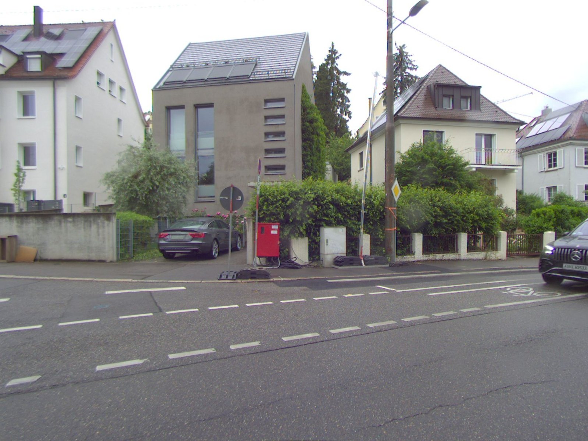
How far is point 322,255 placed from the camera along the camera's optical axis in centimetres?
1133

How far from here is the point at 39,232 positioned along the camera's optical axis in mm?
11911

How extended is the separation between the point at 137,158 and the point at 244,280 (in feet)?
28.5

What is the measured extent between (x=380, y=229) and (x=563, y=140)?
27866 millimetres

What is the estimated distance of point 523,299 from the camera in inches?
277

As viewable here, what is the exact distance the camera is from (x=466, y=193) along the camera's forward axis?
15.3 m

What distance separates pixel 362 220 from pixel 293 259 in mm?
3114

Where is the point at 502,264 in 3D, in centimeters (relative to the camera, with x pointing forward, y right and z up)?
(1237, 723, -147)

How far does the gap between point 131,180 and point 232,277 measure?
849 cm

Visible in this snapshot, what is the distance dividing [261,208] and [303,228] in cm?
151

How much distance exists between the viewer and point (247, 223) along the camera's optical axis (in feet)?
37.0

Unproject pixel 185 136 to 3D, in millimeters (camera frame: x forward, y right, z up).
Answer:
(19369, -5761, 4263)

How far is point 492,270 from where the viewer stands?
11.2 metres

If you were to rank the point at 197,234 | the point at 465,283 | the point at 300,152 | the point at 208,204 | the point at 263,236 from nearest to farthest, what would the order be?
the point at 465,283 < the point at 263,236 < the point at 197,234 < the point at 208,204 < the point at 300,152

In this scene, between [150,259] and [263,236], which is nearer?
[263,236]

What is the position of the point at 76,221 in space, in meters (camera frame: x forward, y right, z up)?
(11.79, -6.98, -0.02)

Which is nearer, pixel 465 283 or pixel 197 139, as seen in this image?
pixel 465 283

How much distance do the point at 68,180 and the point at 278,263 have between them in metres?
18.1

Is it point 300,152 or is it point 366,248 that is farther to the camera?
point 300,152

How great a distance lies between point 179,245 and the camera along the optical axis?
11.8 metres

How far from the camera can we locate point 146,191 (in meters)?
15.0

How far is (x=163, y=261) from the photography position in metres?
11.4

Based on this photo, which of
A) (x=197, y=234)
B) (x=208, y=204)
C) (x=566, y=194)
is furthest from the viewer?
(x=566, y=194)
